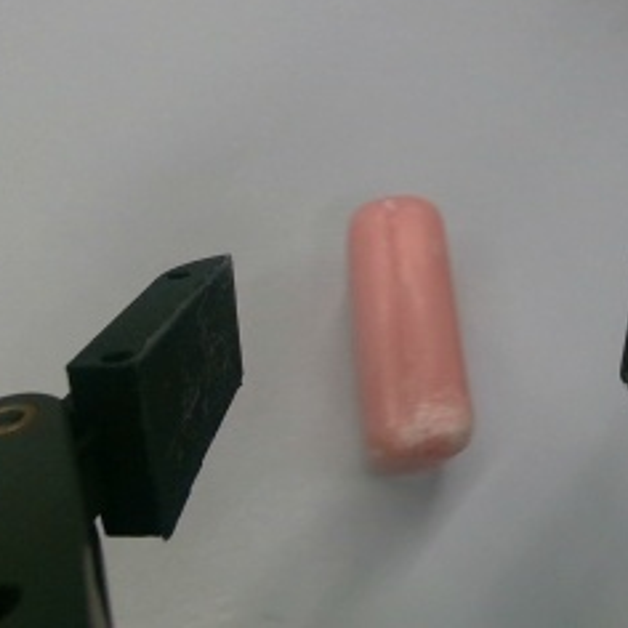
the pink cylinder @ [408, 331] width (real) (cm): 3.1
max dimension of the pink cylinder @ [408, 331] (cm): 7.7
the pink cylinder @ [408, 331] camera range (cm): 15.5
